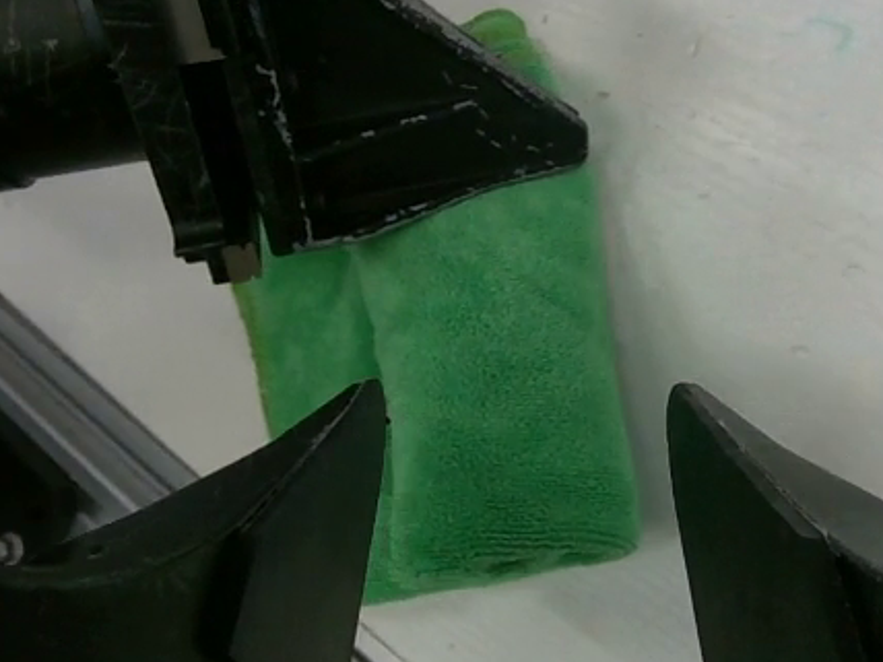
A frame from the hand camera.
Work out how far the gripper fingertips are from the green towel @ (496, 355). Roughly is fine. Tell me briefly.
roughly 46 mm
